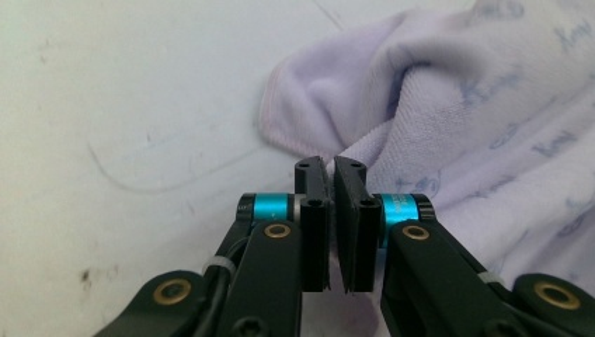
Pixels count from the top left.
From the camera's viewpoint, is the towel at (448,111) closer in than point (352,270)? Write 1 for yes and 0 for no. 0
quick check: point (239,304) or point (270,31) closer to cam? point (239,304)
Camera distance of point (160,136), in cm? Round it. roughly 14 cm
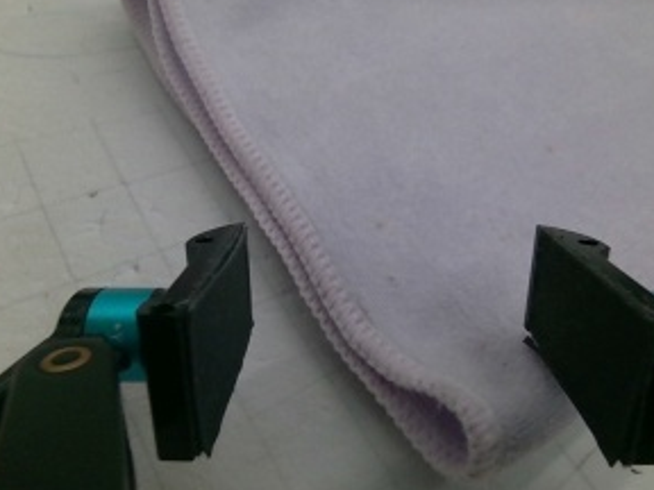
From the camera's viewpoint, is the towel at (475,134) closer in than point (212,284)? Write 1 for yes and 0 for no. 0
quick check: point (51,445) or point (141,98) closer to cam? point (51,445)
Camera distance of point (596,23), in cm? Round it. roughly 22 cm
